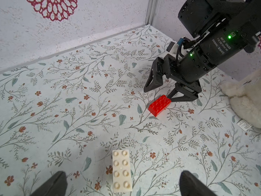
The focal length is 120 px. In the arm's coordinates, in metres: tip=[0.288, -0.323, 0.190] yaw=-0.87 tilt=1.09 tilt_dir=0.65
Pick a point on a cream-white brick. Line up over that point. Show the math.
Cream-white brick: pixel (122, 171)
Spot straight below the gripper: (119, 190)
Error right in the image: about 0.004 m
Error up in the image: about 0.027 m
Image right, in the arm's axes = (cos(yaw), sin(yaw)) = (cos(-0.87), sin(-0.87)) = (0.645, -0.764)
Image up, in the arm's axes = (-sin(yaw), cos(yaw)) = (0.764, 0.645)
Move = error right * image right + error up * image up = 0.004 * (0.645, -0.764) + 0.027 * (0.764, 0.645) = (0.023, 0.014) m
Goal = tip + move = (0.288, -0.323) + (0.023, 0.014) = (0.311, -0.309) m
Distance to move = sqrt(0.023^2 + 0.014^2) = 0.027 m
Already lined up (within 0.02 m)? 0.027 >= 0.02, so no
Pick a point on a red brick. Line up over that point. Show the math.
Red brick: pixel (159, 105)
Spot straight below the gripper: (119, 190)
Error right in the image: about 0.109 m
Error up in the image: about 0.192 m
Image right, in the arm's axes = (cos(yaw), sin(yaw)) = (cos(-0.87), sin(-0.87)) = (0.645, -0.764)
Image up, in the arm's axes = (-sin(yaw), cos(yaw)) = (0.764, 0.645)
Move = error right * image right + error up * image up = 0.109 * (0.645, -0.764) + 0.192 * (0.764, 0.645) = (0.217, 0.041) m
Goal = tip + move = (0.288, -0.323) + (0.217, 0.041) = (0.505, -0.282) m
Distance to move = sqrt(0.217^2 + 0.041^2) = 0.221 m
Already lined up (within 0.02 m)? 0.221 >= 0.02, so no
